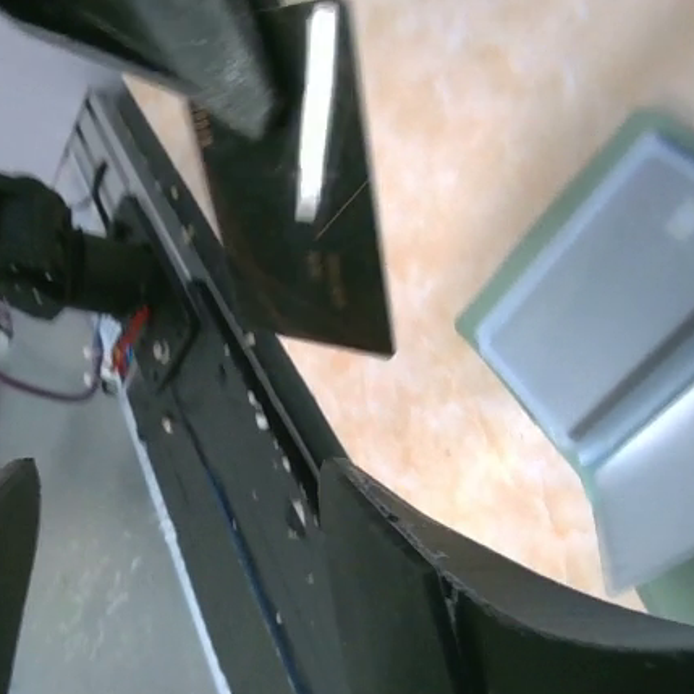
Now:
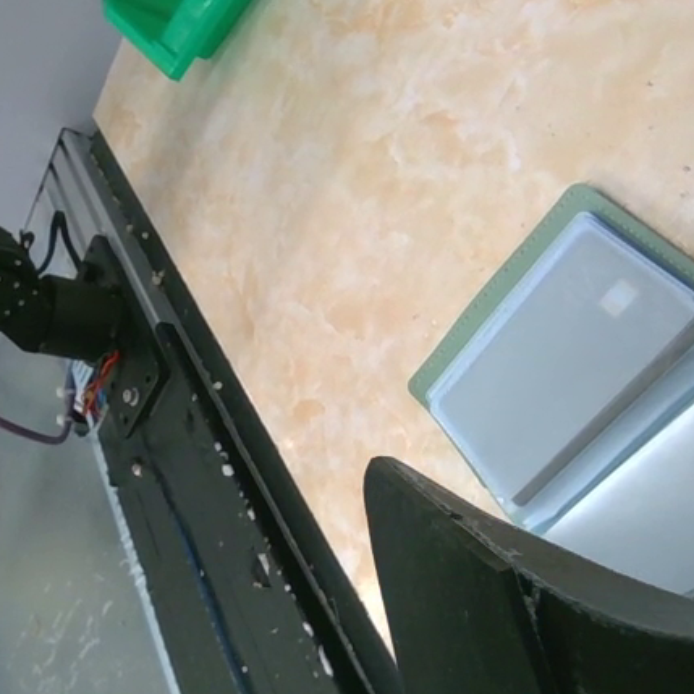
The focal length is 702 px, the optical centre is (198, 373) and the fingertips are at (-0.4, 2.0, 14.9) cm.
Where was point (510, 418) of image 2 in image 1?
[565, 351]
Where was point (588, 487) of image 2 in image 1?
[649, 418]
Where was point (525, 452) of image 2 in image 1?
[581, 384]
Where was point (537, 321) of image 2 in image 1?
[596, 250]
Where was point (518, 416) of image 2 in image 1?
[574, 348]
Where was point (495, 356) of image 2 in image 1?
[550, 289]
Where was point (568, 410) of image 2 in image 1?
[629, 339]
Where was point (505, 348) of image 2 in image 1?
[560, 280]
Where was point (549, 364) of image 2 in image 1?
[608, 294]
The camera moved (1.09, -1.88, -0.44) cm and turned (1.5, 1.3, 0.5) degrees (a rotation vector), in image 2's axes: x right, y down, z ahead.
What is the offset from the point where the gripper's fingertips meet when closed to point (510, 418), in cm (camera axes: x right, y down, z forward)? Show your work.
Match in image 1: (565, 351)
Lens distortion: small
Without the rotation = (565, 351) rotated by (-1.5, -1.3, -0.5) degrees = (545, 366)
Disparity in y = 366 - 418 = -52 px
Pixels from centre = 366 - 373 = -7 px
Depth = (focal length × move down - pixels from centre × move ahead) / disparity = (702 × (-1.88) - (-7) × (-0.44)) / (-52) = (-1319.76 - 3.08) / (-52) = -1322.84 / (-52) = 25.4 cm
Right of the camera = (x - centre x) × depth / focal length = (510 - 198) × 25.4 / 702 = 11.3 cm
Down from the camera = (y - centre y) × depth / focal length = (418 - 373) × 25.4 / 702 = 1.6 cm
From the fingertips = (right, down, depth) - fingertips = (11.3, 1.6, 25.4) - (-0.4, 2.0, 14.9) = (11.7, -0.4, 10.5) cm
Between the fingers? no
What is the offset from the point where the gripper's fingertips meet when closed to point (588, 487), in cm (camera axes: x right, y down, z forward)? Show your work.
Match in image 1: (649, 418)
Lens distortion: small
Without the rotation = (649, 418) rotated by (-1.5, -1.3, -0.5) degrees = (628, 432)
Disparity in y = 432 - 487 = -55 px
Pixels from centre = 432 - 373 = 59 px
Depth = (focal length × move down - pixels from centre × move ahead) / disparity = (702 × (-1.88) - 59 × (-0.44)) / (-55) = (-1319.76 - (-25.96)) / (-55) = -1293.8 / (-55) = 23.5 cm
Right of the camera ≈ 13.2 cm
Down from the camera ≈ 3.9 cm
From the fingertips = (right, down, depth) - fingertips = (13.2, 3.9, 23.5) - (-0.4, 2.0, 14.9) = (13.6, 1.9, 8.6) cm
Between the fingers? no
